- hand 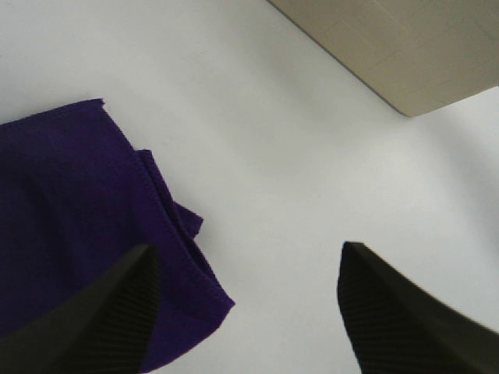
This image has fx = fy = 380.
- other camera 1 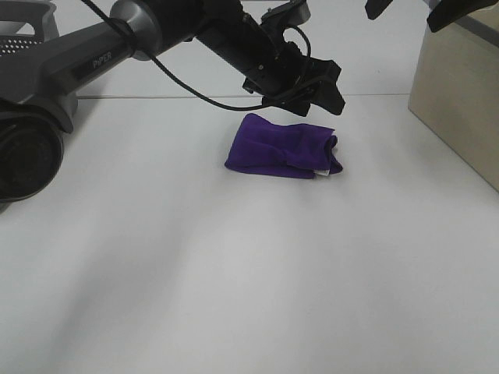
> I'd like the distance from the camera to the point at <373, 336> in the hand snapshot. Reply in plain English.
The depth is 9.5 cm.
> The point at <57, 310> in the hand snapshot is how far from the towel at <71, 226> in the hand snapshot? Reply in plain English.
Best guess: 13.4 cm.
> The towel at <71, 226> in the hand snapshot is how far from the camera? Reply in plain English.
It's roughly 20.4 cm from the lens.
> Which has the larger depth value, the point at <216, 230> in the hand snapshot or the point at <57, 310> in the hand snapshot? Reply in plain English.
That's the point at <216, 230> in the hand snapshot.
